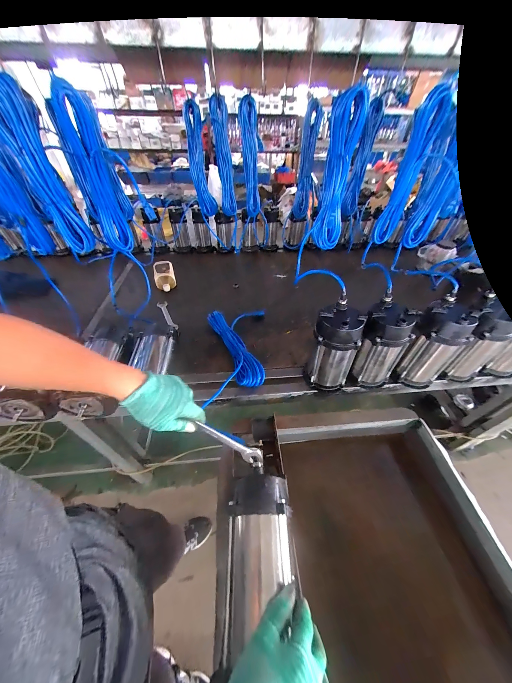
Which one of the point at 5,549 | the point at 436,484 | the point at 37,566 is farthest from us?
the point at 436,484

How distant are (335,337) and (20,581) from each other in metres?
0.590

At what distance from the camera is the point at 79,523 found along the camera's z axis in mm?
340

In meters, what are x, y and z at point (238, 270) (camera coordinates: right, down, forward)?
(-0.104, -0.419, 1.345)

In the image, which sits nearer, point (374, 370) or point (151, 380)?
point (151, 380)

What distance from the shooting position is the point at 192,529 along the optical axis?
1.058 meters

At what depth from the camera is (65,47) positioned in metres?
0.447

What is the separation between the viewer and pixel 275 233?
52.05 inches

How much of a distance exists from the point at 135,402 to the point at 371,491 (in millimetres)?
702

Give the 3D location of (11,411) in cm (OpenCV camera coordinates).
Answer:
(-61.8, 17.7, 57.5)

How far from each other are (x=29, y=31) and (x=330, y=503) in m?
1.256

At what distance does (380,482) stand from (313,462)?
0.651ft

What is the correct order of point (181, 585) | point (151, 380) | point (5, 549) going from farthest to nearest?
point (181, 585) → point (151, 380) → point (5, 549)

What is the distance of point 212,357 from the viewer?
31.38 inches

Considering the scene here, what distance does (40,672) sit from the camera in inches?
7.36

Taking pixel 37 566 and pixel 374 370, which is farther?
pixel 374 370

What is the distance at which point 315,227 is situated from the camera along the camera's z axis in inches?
28.01

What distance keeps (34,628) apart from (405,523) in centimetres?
77.1

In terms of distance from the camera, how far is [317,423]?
647 mm

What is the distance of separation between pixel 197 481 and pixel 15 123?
1.395 meters

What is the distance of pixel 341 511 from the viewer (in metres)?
0.652

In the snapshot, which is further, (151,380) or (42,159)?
(42,159)

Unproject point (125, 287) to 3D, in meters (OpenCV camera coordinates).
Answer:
(-0.607, -0.250, 1.054)
